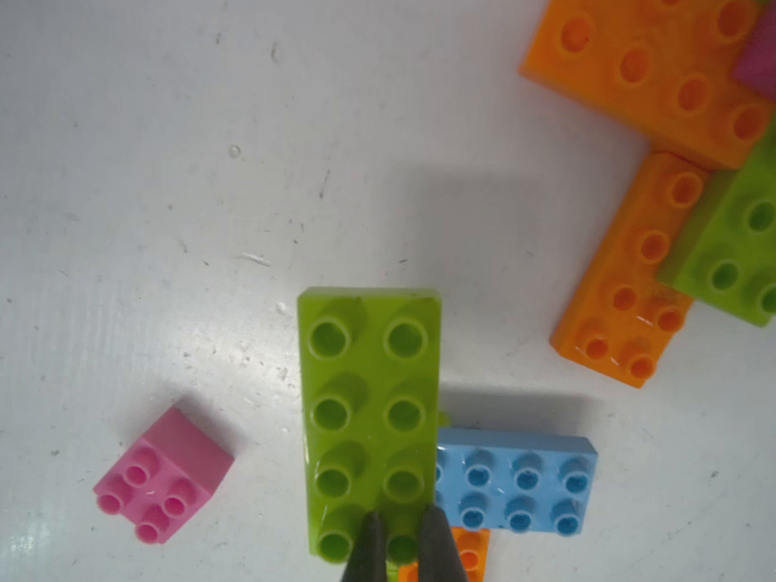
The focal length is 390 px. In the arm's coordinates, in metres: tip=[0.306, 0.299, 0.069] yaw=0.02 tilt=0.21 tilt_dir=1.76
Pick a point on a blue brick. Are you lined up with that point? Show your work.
Blue brick: at (514, 487)
Where the gripper would land: (381, 523)
Gap right in the image ≈ 0.046 m
Gap up in the image ≈ -0.019 m (measured parallel to the ground, though from here the point appears above the landing spot)
Image right, in the arm's axes = (cos(yaw), sin(yaw)) = (cos(0.02), sin(0.02)) = (1.000, 0.020)
Image up, in the arm's axes = (-sin(yaw), cos(yaw)) = (-0.020, 1.000)
Move = gap right · image right + gap up · image up = 0.046 · (1.000, 0.020) + (-0.019) · (-0.020, 1.000) = (0.046, -0.018) m
Goal = tip + move = (0.306, 0.299) + (0.046, -0.018) = (0.352, 0.281) m
Distance to move = √(0.046² + (-0.018)²) = 0.049 m
Lined up (within 0.02 m)? 0.049 ≥ 0.02, so no
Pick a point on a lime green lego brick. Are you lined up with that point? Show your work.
Lime green lego brick: at (369, 417)
Where the gripper would land: (381, 523)
Gap right in the image ≈ -0.002 m
Gap up in the image ≈ 0.028 m
Image right, in the arm's axes = (cos(yaw), sin(yaw)) = (cos(0.02), sin(0.02)) = (1.000, 0.020)
Image up, in the arm's axes = (-sin(yaw), cos(yaw)) = (-0.020, 1.000)
Move = gap right · image right + gap up · image up = -0.002 · (1.000, 0.020) + 0.028 · (-0.020, 1.000) = (-0.003, 0.028) m
Goal = tip + move = (0.306, 0.299) + (-0.003, 0.028) = (0.303, 0.327) m
Distance to move = √((-0.003)² + 0.028²) = 0.028 m
Lined up (within 0.02 m)? 0.028 ≥ 0.02, so no
